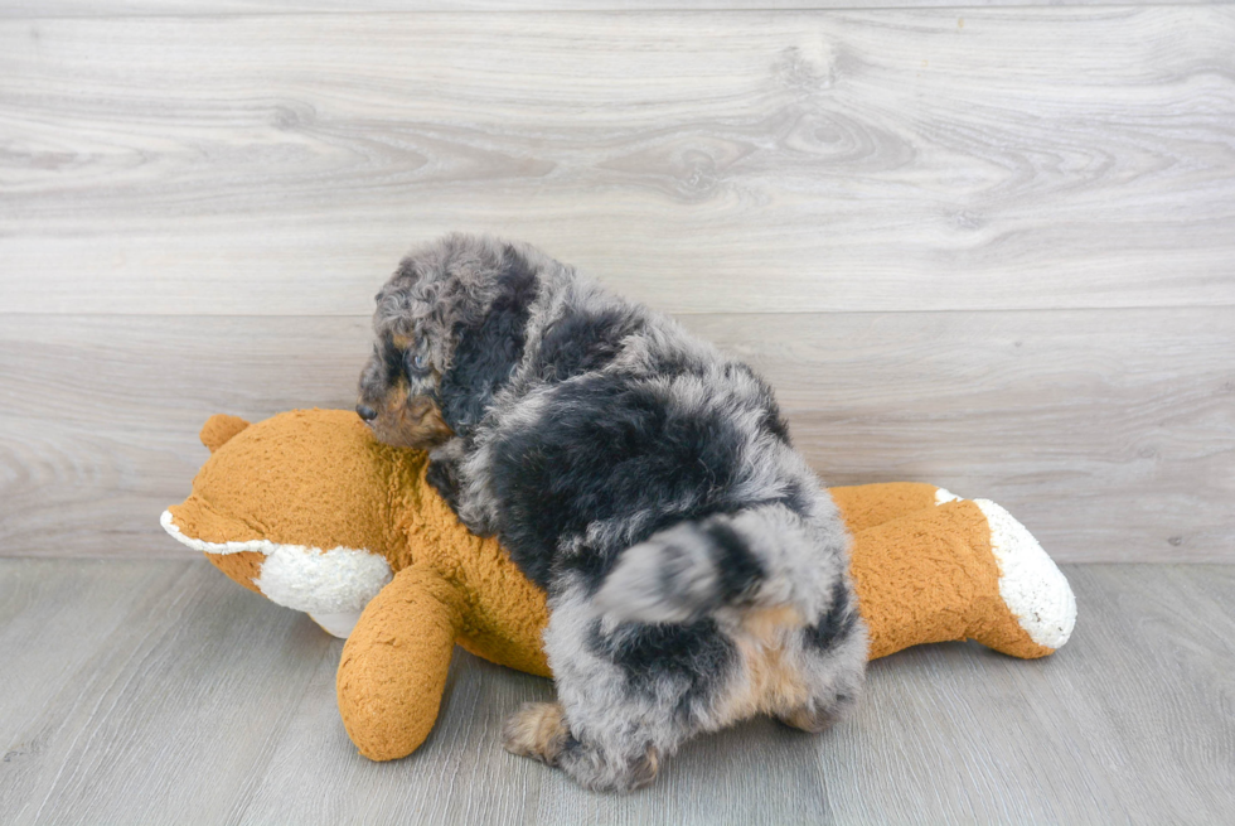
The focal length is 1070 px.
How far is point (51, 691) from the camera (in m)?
0.748
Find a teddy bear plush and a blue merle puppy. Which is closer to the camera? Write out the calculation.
Teddy bear plush: pixel (476, 599), depth ≈ 70.9 cm
Blue merle puppy: pixel (621, 503), depth ≈ 59.7 cm
Comparison: 59.7 < 70.9
Answer: blue merle puppy
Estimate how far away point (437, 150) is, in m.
0.798
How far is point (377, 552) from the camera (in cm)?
72.5
